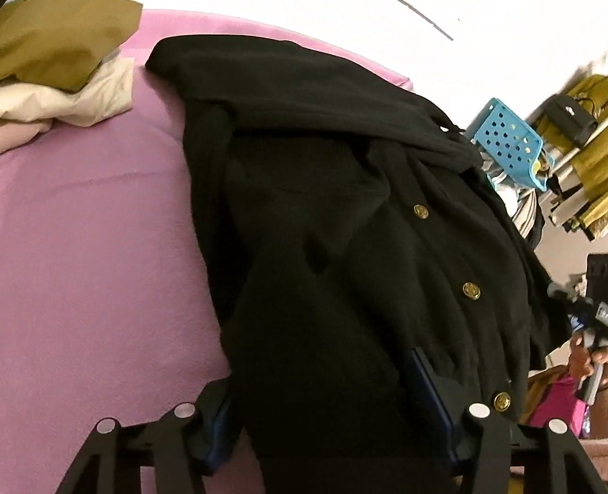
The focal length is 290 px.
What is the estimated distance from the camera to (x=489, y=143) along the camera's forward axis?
71.0 centimetres

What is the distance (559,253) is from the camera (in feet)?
4.396

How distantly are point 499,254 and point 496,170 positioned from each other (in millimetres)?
727

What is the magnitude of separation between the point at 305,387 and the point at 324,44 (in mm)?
508

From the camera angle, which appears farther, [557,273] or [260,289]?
[557,273]

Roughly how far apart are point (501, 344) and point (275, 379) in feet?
0.497

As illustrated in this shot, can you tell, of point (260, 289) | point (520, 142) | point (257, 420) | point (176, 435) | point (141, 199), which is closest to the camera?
point (176, 435)

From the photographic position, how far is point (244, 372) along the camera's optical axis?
0.093 metres

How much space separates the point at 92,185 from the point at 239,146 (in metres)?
0.098

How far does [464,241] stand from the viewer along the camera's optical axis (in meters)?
0.194

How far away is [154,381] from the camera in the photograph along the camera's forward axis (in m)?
0.103

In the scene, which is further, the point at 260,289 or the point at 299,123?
the point at 299,123

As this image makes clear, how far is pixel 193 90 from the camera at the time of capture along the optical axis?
0.602 feet

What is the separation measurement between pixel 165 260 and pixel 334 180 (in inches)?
4.58

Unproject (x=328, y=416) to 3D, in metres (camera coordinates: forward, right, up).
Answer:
(0.085, 0.007, -0.057)

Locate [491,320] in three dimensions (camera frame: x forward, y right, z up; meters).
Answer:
(0.154, 0.121, -0.045)

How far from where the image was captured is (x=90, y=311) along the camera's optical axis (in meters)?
0.106

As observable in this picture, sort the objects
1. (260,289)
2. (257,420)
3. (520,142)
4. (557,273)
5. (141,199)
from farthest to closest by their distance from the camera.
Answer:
(557,273), (520,142), (141,199), (260,289), (257,420)

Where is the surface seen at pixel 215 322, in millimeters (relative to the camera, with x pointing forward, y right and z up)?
(129, -42, -34)

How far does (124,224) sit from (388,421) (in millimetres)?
155

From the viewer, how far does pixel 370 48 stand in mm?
444

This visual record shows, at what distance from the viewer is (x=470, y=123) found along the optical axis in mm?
746

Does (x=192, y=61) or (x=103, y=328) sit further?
(x=192, y=61)
